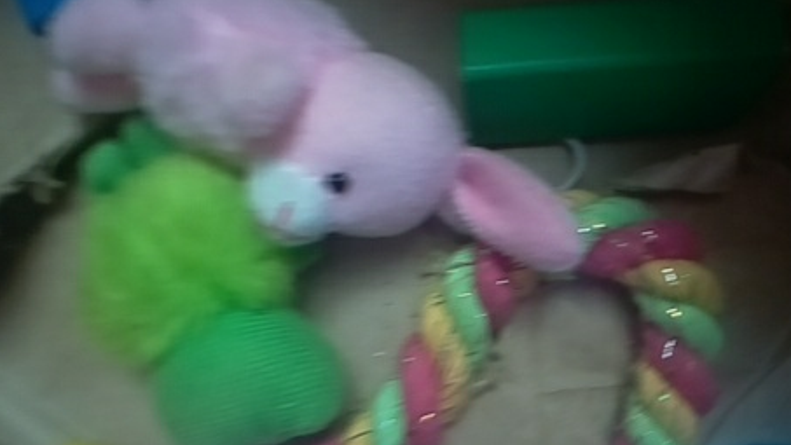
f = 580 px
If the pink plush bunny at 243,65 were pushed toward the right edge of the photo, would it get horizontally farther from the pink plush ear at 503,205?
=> No.
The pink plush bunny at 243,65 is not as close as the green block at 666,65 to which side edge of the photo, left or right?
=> Right.
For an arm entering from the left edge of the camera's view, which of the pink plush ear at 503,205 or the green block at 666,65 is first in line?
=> The pink plush ear.
